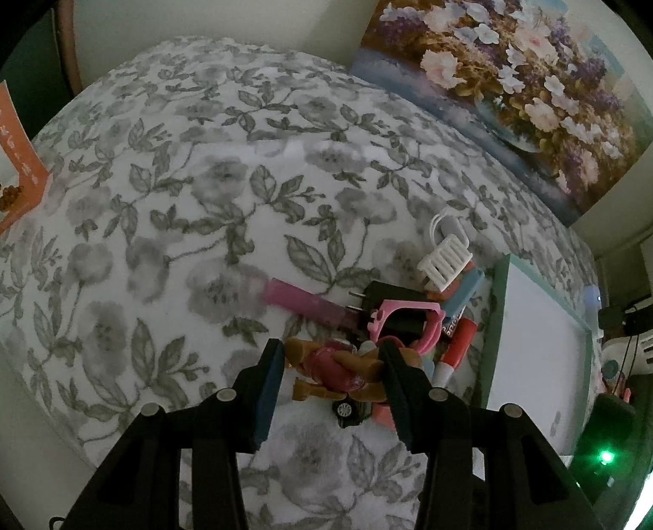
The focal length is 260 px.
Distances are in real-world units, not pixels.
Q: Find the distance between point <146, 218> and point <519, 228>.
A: 50.5 centimetres
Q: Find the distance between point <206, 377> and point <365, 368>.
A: 13.9 centimetres
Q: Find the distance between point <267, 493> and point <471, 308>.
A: 27.3 centimetres
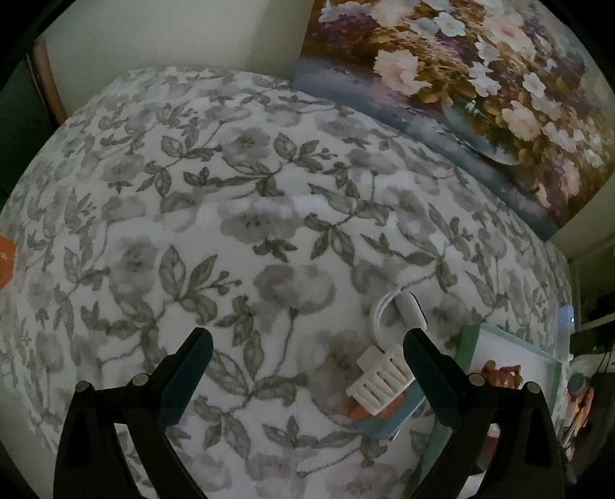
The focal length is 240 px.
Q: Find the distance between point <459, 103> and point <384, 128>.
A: 13.1 centimetres
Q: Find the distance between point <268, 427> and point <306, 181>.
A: 23.8 centimetres
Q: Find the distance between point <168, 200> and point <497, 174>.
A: 47.9 centimetres
